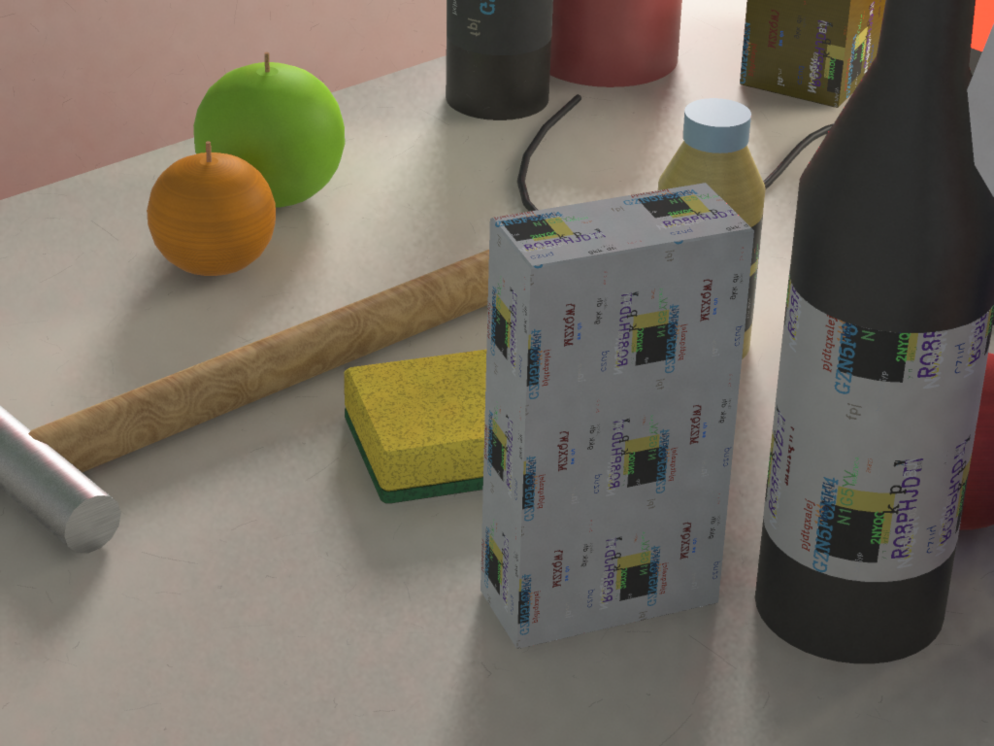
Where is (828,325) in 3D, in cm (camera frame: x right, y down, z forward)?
(11.9, -1.7, 80.6)

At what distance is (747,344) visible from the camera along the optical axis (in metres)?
1.066

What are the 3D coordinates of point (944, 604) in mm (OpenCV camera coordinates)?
(176, 91, 885)

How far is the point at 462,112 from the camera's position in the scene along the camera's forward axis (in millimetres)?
1285

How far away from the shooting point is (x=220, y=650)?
0.872 metres

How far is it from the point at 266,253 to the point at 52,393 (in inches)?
6.33

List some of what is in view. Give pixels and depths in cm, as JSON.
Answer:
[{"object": "box", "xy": [611, 409], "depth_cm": 83.2}]

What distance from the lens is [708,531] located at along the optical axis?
882 millimetres

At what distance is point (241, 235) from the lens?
1.090 metres

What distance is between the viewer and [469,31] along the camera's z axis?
125.6 centimetres

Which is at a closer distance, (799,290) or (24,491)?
(799,290)

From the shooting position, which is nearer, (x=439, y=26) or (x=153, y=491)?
(x=153, y=491)

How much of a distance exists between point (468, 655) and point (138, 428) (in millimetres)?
194

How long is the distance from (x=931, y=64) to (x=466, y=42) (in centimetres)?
52.9

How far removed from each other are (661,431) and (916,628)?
0.130 m

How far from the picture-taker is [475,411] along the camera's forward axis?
38.29 inches

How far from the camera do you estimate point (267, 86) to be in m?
1.143

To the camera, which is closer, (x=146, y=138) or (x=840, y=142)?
(x=840, y=142)
